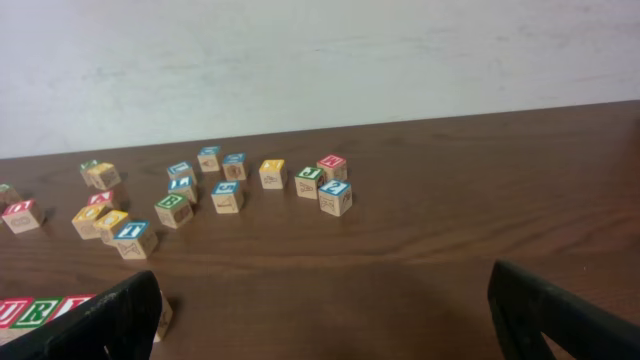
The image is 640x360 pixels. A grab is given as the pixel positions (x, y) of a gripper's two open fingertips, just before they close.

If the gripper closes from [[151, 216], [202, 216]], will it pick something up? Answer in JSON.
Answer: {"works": true}

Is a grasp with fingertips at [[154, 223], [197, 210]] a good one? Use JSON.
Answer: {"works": true}

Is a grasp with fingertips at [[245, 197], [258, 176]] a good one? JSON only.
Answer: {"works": false, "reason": "slips"}

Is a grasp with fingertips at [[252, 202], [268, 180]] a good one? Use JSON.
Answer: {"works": false, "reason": "finger_hits_object"}

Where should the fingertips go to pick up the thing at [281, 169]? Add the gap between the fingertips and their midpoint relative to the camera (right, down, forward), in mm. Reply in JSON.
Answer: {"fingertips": [[258, 179], [292, 180]], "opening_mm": 52, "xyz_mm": [-58, 3, 460]}

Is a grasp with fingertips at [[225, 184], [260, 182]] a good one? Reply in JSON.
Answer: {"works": false, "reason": "misses"}

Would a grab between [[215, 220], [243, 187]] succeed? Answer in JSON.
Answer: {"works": true}

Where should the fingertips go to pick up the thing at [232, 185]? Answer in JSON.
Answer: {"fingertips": [[212, 202], [249, 202]]}

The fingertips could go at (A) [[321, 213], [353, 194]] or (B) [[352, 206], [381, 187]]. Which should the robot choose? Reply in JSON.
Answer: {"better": "A", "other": "finger_hits_object"}

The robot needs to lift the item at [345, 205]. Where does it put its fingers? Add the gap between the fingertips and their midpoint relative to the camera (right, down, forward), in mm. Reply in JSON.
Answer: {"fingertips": [[311, 206], [360, 201]], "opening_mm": 59, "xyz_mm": [23, 31, 396]}

